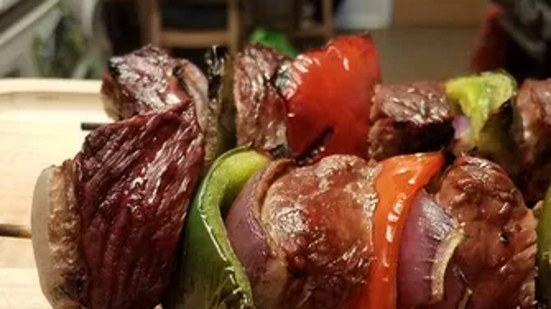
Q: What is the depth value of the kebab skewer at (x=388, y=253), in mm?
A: 321 millimetres
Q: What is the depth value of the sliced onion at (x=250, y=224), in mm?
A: 319 millimetres
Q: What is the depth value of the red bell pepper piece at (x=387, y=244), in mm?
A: 322 millimetres
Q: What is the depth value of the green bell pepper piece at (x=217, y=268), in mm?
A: 316 millimetres
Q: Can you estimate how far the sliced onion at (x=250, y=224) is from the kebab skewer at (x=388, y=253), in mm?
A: 37 millimetres
